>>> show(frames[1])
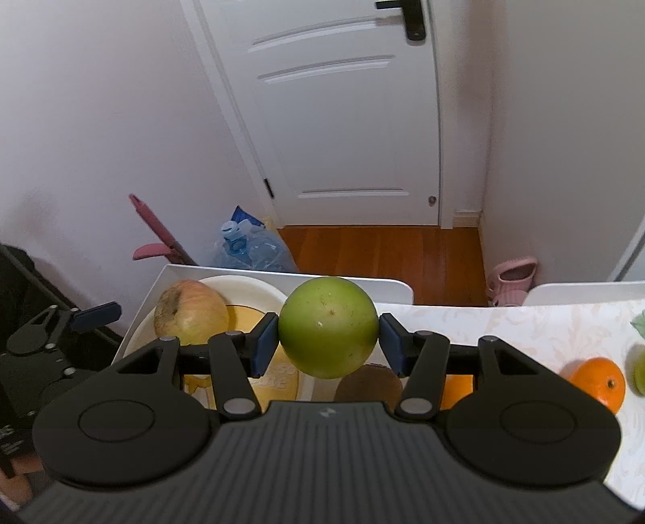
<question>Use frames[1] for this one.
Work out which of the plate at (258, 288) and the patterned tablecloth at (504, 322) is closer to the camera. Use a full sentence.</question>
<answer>Depth-wise, of the plate at (258, 288) and the patterned tablecloth at (504, 322), the nearer is the patterned tablecloth.</answer>
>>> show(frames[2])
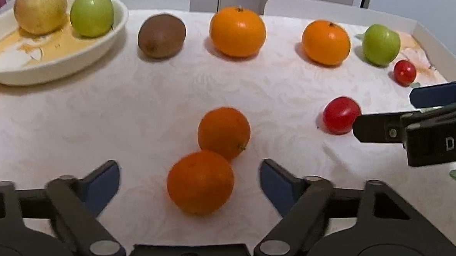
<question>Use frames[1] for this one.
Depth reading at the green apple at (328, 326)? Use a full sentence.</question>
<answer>Looking through the camera, the green apple at (328, 326) is about 12.0 cm away.</answer>
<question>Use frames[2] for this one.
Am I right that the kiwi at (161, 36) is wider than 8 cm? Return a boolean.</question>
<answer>false</answer>
